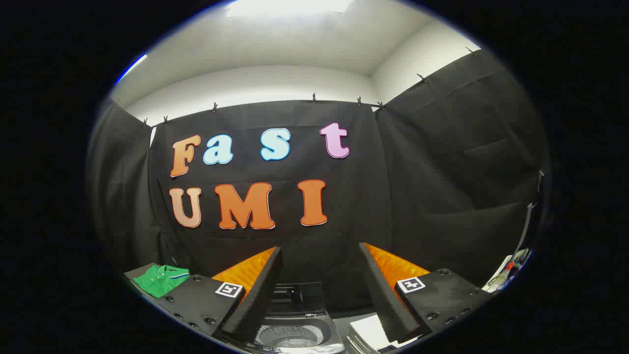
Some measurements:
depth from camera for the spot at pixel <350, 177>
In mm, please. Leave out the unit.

1103

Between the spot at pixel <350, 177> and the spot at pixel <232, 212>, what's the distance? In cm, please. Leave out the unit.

84.3

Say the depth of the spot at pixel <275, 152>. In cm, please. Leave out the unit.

106.6

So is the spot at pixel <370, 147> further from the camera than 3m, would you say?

No

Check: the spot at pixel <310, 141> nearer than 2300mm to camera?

Yes

